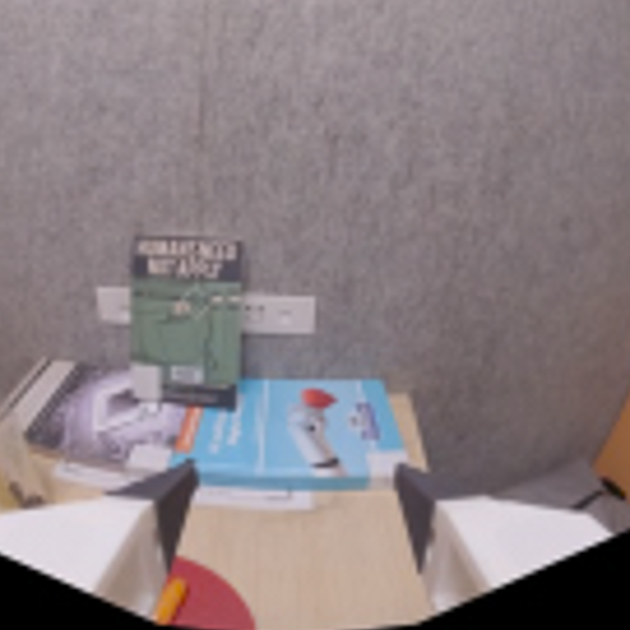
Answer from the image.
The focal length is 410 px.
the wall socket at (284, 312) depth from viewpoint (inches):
20
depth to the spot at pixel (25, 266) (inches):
19
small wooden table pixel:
(312, 553)
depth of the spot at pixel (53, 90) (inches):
15
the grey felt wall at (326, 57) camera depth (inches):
16
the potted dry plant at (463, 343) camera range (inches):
potted dry plant not found
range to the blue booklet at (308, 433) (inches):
18
